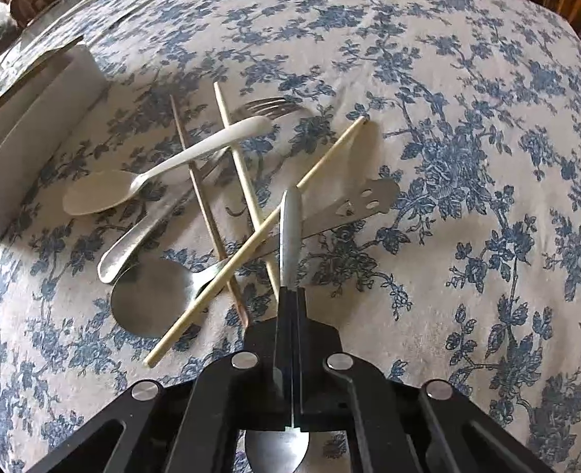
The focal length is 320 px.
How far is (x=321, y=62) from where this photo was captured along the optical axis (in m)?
0.236

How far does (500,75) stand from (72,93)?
40.5 cm

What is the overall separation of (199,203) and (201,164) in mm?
32

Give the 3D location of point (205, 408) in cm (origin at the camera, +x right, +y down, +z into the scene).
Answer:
(-1.9, 3.9, 6.2)

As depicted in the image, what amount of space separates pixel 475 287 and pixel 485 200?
5.7cm

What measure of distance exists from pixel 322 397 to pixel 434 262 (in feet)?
0.360

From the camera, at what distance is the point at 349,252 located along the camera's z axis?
0.164 metres

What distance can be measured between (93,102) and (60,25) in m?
0.494

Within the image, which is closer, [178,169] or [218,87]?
[178,169]

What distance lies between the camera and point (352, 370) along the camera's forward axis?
0.077m

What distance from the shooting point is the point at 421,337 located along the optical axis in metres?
0.141

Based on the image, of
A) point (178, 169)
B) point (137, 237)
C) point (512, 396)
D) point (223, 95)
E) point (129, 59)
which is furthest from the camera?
point (129, 59)

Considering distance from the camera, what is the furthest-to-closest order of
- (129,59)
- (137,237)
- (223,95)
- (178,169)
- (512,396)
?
(129,59), (223,95), (178,169), (137,237), (512,396)

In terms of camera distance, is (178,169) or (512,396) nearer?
(512,396)

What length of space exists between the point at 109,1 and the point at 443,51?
2.079 ft

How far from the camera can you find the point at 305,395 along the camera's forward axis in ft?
0.244

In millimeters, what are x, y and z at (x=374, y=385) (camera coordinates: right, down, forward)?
(21, 37, 70)

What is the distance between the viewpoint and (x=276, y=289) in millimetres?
155

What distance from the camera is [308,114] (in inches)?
8.23

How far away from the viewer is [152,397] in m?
0.064

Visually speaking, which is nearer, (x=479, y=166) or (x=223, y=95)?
(x=479, y=166)

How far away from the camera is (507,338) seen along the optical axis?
0.434 feet

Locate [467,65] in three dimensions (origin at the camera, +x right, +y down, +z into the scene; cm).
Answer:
(16.2, -15.2, 22.3)
